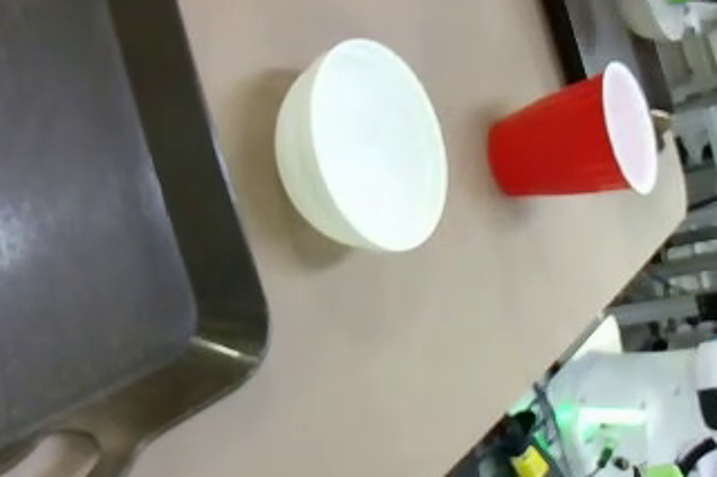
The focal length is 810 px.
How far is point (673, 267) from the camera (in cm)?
242.6
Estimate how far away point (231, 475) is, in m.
0.369
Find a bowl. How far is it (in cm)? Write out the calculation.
Pixel: (364, 171)
Opposite edges: (361, 41), (361, 247)
Apparent size = 247 - 41 = 206 px
Real size ≈ 11.0 cm
Depth = focal length * real size / apparent size = 810 * 11.0 / 206 = 43.3 cm
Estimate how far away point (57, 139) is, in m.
0.330
